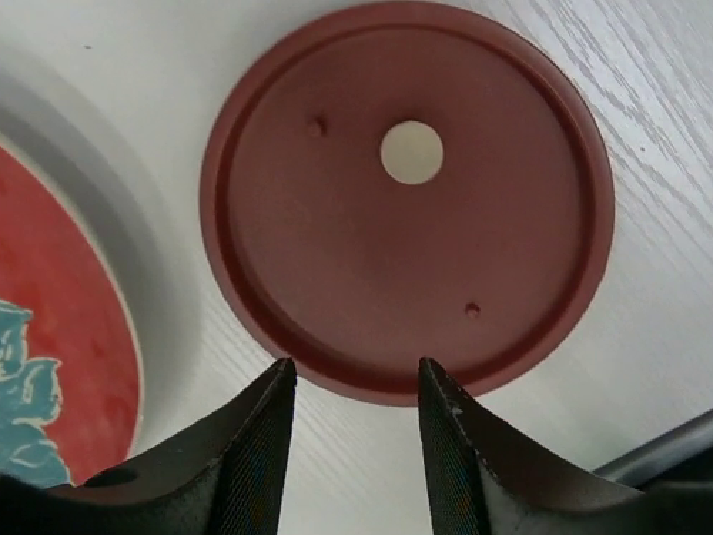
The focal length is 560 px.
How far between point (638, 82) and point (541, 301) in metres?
0.079

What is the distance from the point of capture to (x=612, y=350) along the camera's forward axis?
0.206 meters

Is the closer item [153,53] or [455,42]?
[455,42]

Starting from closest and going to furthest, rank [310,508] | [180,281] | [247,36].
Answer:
[247,36] < [180,281] < [310,508]

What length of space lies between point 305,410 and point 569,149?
0.146m

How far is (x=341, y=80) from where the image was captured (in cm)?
18.9

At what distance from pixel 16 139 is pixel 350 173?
13.6 cm

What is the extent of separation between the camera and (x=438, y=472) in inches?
4.10

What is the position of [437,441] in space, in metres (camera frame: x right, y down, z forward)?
(0.016, 0.034, 0.106)

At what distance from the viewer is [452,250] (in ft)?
0.662

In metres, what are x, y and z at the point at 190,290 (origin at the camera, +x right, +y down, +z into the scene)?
(-0.068, 0.009, 0.230)

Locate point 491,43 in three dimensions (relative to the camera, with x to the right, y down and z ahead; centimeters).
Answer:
(4.1, -6.8, 17.2)

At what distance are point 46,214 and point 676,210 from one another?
225 mm

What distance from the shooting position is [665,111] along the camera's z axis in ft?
0.585

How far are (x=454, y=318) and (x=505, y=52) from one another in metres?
0.094

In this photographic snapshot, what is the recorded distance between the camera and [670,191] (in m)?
0.185

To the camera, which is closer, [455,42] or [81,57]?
[455,42]

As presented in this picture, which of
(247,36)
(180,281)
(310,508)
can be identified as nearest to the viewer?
(247,36)

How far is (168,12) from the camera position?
197mm

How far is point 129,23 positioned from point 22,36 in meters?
0.044

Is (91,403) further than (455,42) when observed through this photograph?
Yes

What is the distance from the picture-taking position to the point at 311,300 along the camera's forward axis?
0.716ft

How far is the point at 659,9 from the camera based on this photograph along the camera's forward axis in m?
0.170
